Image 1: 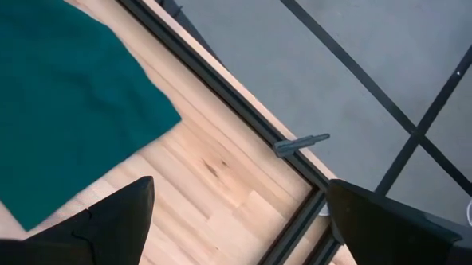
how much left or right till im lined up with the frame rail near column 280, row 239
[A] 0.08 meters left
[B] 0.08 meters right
B
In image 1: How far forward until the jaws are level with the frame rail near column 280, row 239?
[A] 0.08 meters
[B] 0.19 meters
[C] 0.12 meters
B
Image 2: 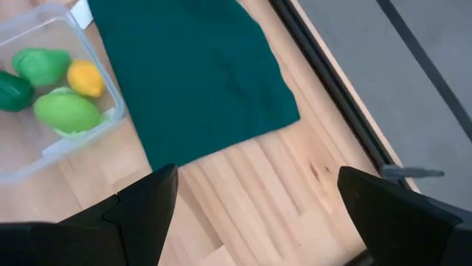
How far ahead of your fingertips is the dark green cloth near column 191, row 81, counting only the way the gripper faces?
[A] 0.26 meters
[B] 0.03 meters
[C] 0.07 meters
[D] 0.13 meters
A
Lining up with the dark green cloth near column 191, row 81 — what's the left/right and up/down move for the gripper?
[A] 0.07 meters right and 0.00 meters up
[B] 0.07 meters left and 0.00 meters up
B
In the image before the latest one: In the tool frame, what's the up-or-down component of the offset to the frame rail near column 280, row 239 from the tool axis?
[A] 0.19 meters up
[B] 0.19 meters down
B
